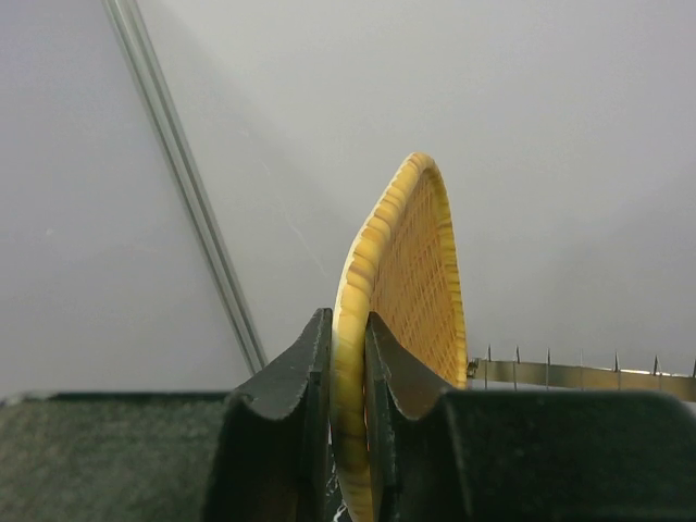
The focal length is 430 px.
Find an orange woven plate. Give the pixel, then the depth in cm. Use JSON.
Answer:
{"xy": [419, 261], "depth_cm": 23.3}

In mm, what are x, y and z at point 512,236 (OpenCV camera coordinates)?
(189, -34, 502)

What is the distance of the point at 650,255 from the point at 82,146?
696 mm

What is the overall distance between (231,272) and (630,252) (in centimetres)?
59.3

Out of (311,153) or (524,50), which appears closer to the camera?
(524,50)

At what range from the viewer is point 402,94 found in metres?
0.484

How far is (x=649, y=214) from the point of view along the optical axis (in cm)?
42.7

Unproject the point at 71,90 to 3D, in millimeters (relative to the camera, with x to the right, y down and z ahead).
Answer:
(-364, -226, 545)

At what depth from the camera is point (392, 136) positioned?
51.2 cm

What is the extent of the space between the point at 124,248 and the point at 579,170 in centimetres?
59.1

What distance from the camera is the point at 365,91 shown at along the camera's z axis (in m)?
0.502

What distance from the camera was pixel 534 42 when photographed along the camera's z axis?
0.407 meters

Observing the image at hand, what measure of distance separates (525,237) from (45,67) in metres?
0.618

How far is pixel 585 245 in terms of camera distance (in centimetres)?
46.8

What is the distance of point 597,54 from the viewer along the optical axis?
0.389 metres

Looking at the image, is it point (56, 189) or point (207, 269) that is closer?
point (56, 189)

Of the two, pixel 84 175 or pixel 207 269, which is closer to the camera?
pixel 84 175

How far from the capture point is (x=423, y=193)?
23.1 cm
